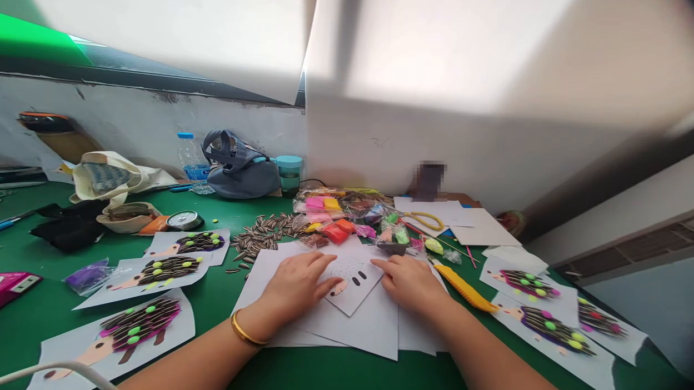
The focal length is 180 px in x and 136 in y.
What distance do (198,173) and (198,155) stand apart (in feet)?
0.231

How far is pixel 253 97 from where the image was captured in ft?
1.402

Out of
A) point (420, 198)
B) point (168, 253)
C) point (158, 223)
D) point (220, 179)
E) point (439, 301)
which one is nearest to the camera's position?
point (439, 301)

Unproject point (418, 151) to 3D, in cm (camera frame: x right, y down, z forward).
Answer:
(21.2, -17.1, 53.9)

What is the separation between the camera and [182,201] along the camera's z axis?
0.501 metres

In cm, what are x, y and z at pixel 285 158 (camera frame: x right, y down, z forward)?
(-17.3, -13.4, 49.2)

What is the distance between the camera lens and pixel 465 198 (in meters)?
0.672

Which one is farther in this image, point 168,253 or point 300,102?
point 300,102

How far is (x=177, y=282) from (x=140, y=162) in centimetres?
59.7

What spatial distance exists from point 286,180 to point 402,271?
0.434m

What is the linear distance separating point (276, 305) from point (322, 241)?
0.189m

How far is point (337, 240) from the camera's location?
41.8 centimetres

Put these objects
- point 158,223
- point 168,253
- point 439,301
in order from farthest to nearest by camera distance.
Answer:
point 158,223 → point 168,253 → point 439,301

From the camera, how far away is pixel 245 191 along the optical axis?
533 millimetres

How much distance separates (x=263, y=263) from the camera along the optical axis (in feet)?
1.146

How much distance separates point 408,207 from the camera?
0.589 metres

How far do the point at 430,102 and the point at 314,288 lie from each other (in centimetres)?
57.5

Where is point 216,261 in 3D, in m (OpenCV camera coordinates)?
(-0.267, 0.181, 0.345)

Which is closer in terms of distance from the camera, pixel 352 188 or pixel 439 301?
pixel 439 301

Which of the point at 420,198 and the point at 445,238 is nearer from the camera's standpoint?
the point at 445,238

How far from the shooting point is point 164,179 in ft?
1.741

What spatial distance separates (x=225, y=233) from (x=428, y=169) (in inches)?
24.05

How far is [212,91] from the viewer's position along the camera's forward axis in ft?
1.367
